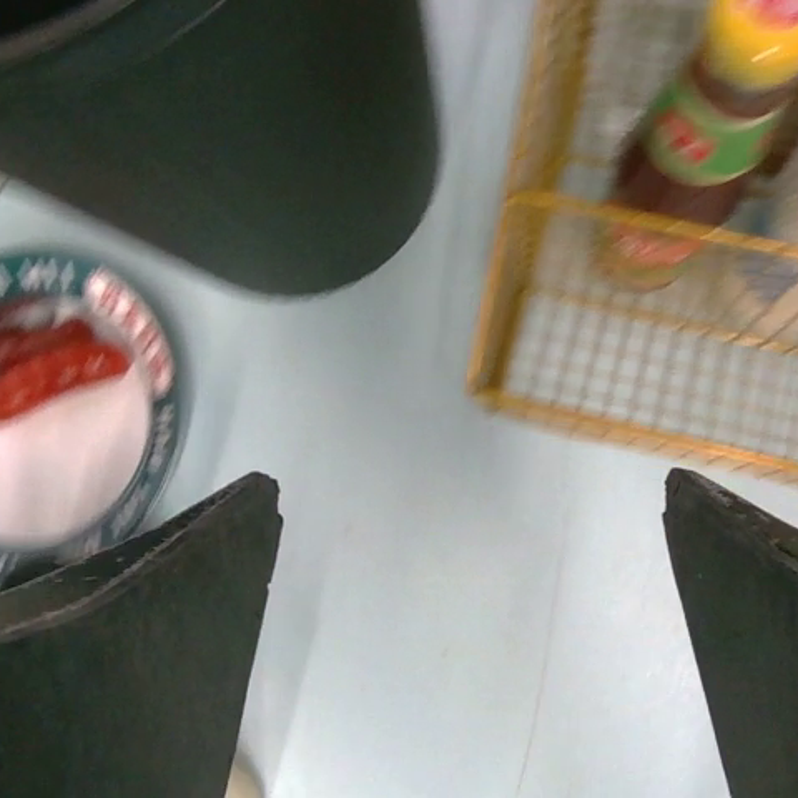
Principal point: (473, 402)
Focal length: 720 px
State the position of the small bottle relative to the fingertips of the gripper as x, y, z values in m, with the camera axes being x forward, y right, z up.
[0.079, 0.073, 0.101]
